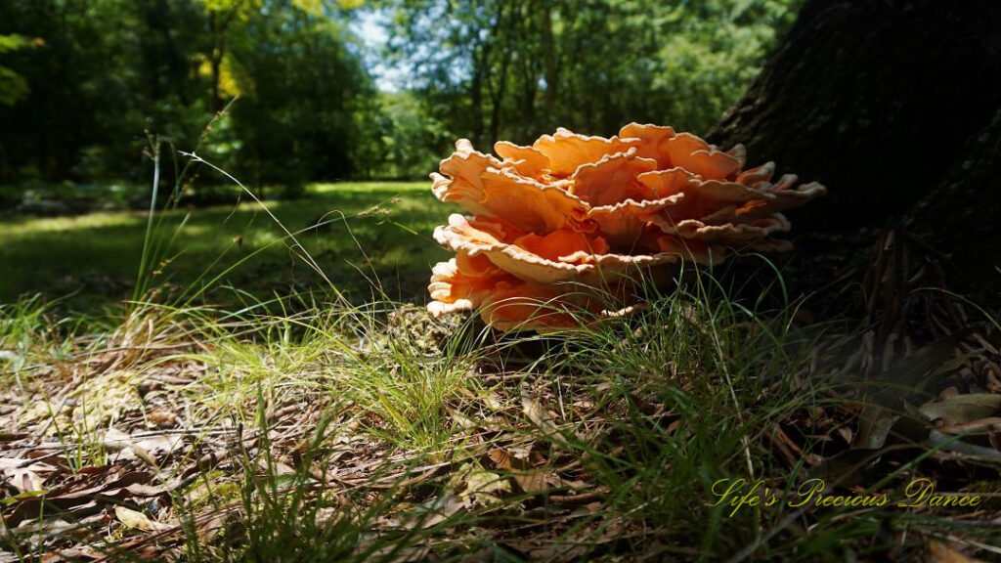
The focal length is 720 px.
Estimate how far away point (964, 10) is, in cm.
86.7
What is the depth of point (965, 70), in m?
0.851
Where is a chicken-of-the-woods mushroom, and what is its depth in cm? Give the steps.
Location: (593, 219)
Endpoints: (441, 243), (822, 187)
Apparent size = √((822 - 441)² + (243 - 187)²) = 385 px
Actual size ≈ 39.0 cm
Depth = focal length × actual size / apparent size = 720 × 39.0 / 385 = 72.9 cm
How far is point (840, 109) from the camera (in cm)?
89.2
